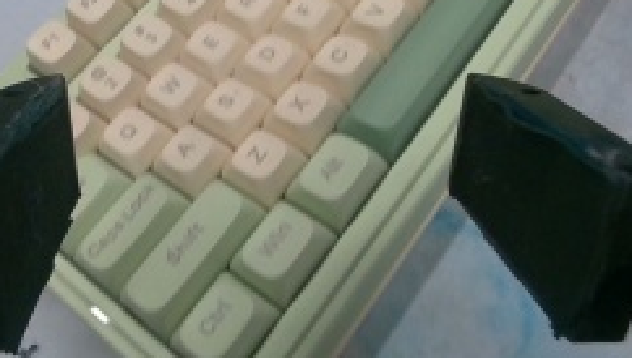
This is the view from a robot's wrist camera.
depth of the spot at (168, 194) relative to the spot at (601, 218), how much more
[1] 24.0 cm [2] 6.8 cm [3] 12.8 cm
=> [2] 6.8 cm
How far off is the spot at (403, 147) from the spot at (411, 3)?
[1] 9.5 cm [2] 4.7 cm
=> [2] 4.7 cm
How far away does the spot at (332, 325) sit from the point where this was shot?
[1] 13.9 cm [2] 23.8 cm [3] 40.7 cm
=> [1] 13.9 cm
distance the spot at (168, 194) and the spot at (406, 228)
[1] 1.3 cm [2] 6.2 cm [3] 2.9 cm
=> [2] 6.2 cm
Find the distance between the spot at (403, 147) and the camera.
[1] 15.4 cm [2] 7.9 cm
=> [1] 15.4 cm
